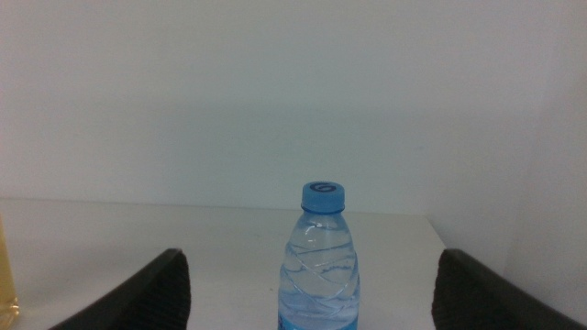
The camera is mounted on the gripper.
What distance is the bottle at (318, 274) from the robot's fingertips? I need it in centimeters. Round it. 19cm, roughly.
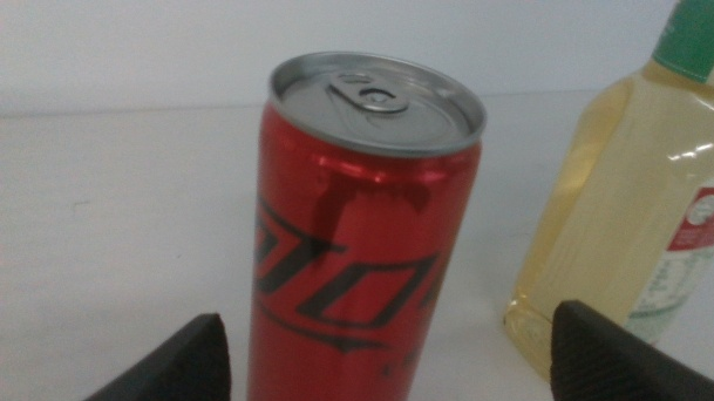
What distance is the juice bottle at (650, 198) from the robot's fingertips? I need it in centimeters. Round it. 13cm, roughly.
